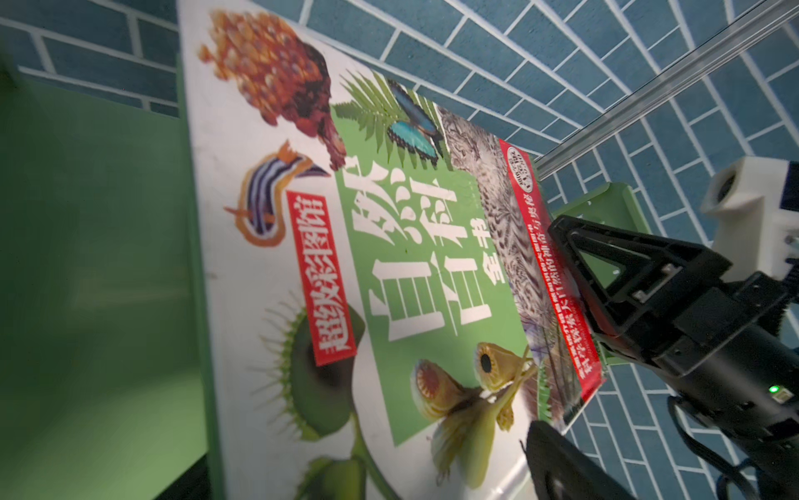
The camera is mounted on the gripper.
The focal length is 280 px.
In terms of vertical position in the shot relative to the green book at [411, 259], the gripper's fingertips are further down.
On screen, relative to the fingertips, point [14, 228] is higher.
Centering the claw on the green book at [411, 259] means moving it 1.0 cm to the right and 4.2 cm up.
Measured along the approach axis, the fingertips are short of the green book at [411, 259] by 4.0 cm.
